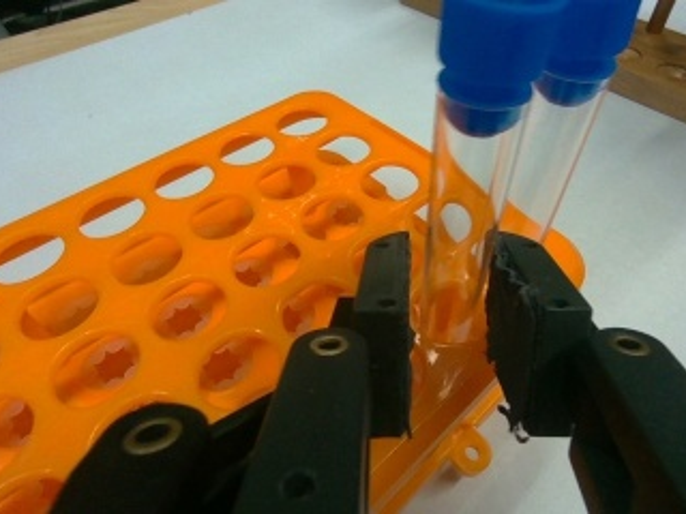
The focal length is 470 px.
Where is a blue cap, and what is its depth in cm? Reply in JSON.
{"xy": [496, 33], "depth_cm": 5.1}
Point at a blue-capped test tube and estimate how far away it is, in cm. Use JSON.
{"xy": [594, 26], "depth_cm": 6.4}
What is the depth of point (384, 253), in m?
0.09
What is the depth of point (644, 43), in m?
0.28
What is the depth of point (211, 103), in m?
0.26
